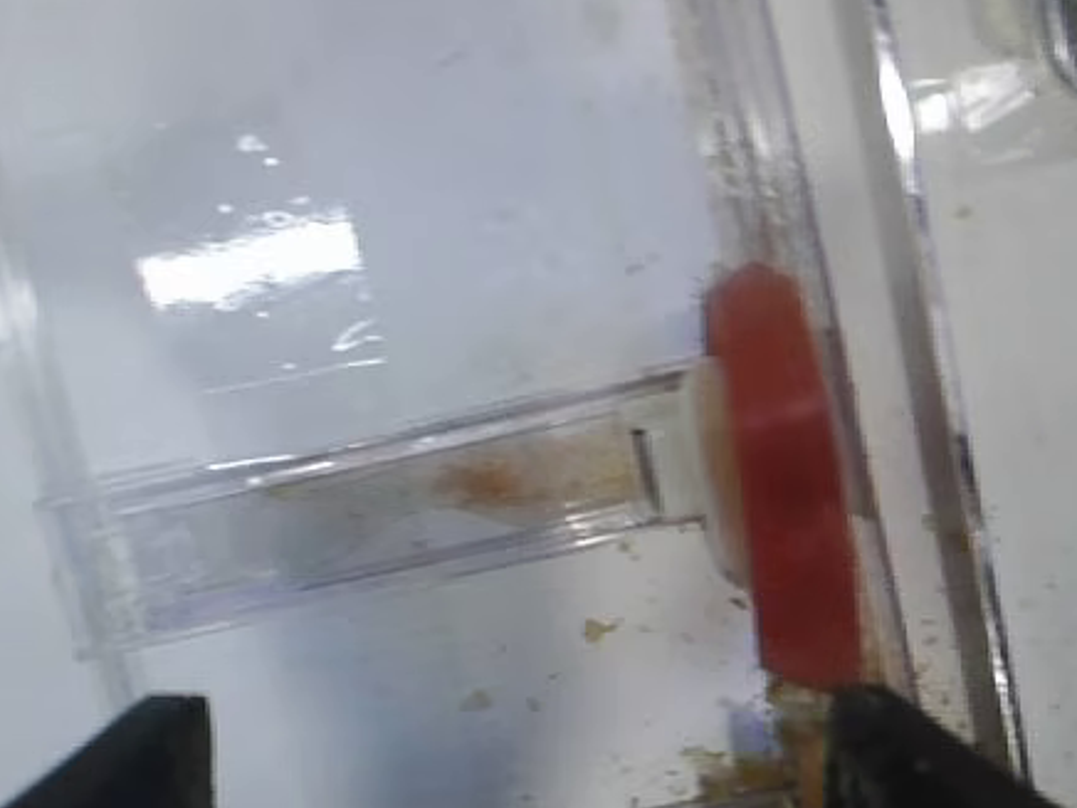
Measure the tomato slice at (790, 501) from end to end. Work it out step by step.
Actual size ~ 8.2 cm
Endpoints: (750, 265), (822, 688)
Size in pixels = sqrt((822 - 750)**2 + (688 - 265)**2) = 429 px
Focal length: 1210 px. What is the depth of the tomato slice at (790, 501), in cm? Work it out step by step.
Depth = focal length * actual size / size in pixels = 1210 * 8.2 / 429 = 23.1 cm
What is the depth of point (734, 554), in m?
0.219
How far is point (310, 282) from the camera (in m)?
0.275
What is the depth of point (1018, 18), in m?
0.262
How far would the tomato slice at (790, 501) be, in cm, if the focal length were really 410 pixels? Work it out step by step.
Depth = focal length * actual size / size in pixels = 410 * 8.2 / 429 = 7.8 cm
